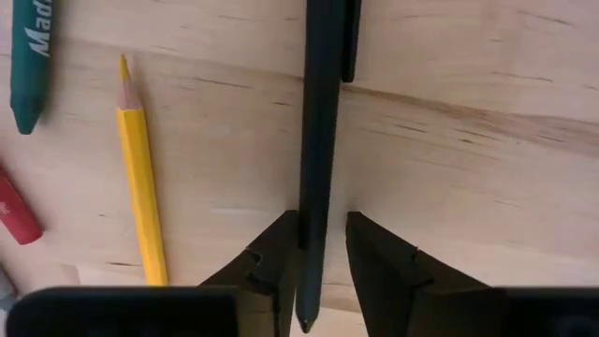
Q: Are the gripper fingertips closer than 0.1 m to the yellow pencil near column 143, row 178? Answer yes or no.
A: Yes
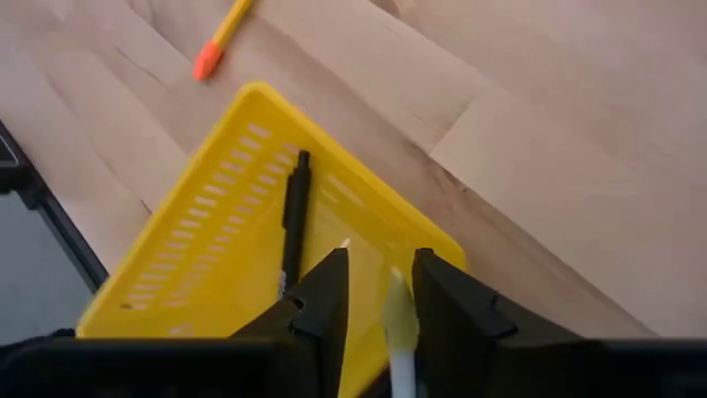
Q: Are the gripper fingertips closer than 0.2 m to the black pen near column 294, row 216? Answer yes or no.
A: Yes
